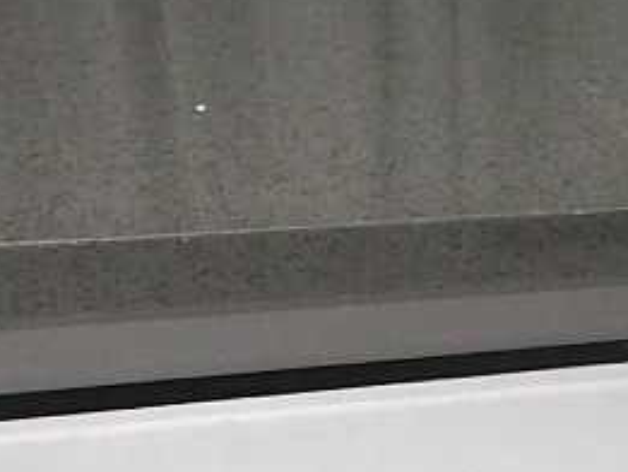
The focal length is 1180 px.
**Has the surface at <179, 242> got more than 50 inches of space between it and the camera? Answer yes or no.**
No

**How far is the surface at <188, 441> from me, looking through this camera (inches)?**
22.3 inches

**What's the distance between the surface at <188, 441> and the surface at <179, 242> (inches)?**
3.8 inches

**Does the surface at <111, 461> or the surface at <561, 49> sit farther from the camera?**
The surface at <561, 49>

**What distance is the surface at <232, 449> from the camera at (inches)?**
22.0 inches

**Please report the distance between the lens and the surface at <80, 285>. (in inches)**
21.8 inches

**Please report the distance between the lens and the surface at <249, 261>. (in inches)**
21.9 inches

